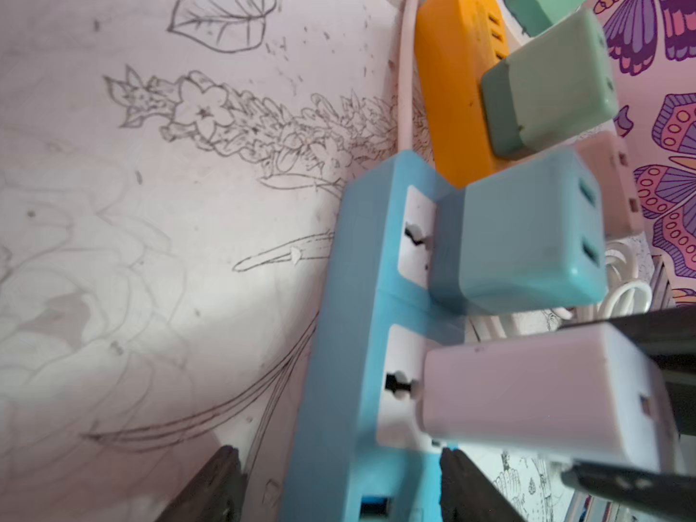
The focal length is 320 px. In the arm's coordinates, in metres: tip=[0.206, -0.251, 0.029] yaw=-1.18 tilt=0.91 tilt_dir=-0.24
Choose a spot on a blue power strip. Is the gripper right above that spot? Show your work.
Blue power strip: pixel (359, 518)
Spot straight below the gripper: (344, 465)
Gap right in the image ≈ -0.003 m
Gap up in the image ≈ -0.010 m
Image right, in the arm's axes = (cos(yaw), sin(yaw)) = (cos(-1.18), sin(-1.18)) = (0.381, -0.925)
Image up, in the arm's axes = (-sin(yaw), cos(yaw)) = (0.925, 0.381)
Move = gap right × image right + gap up × image up = -0.003 × (0.381, -0.925) + (-0.010) × (0.925, 0.381) = (-0.010, -0.001) m
New position = tip + move = (0.206, -0.251) + (-0.010, -0.001) = (0.196, -0.252) m
Distance to move = √((-0.010)² + (-0.001)²) = 0.010 m
Lined up (within 0.02 m)? 0.010 < 0.02, so yes
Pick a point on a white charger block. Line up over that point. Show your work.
White charger block: pixel (564, 391)
Spot straight below the gripper: (344, 465)
Gap right in the image ≈ 0.023 m
Gap up in the image ≈ 0.022 m
Image right, in the arm's axes = (cos(yaw), sin(yaw)) = (cos(-1.18), sin(-1.18)) = (0.381, -0.925)
Image up, in the arm's axes = (-sin(yaw), cos(yaw)) = (0.925, 0.381)
Move = gap right × image right + gap up × image up = 0.023 × (0.381, -0.925) + 0.022 × (0.925, 0.381) = (0.029, -0.013) m
New position = tip + move = (0.206, -0.251) + (0.029, -0.013) = (0.235, -0.264) m
Distance to move = √(0.029² + (-0.013)²) = 0.032 m
Already lined up (within 0.02 m)? 0.032 ≥ 0.02, so no
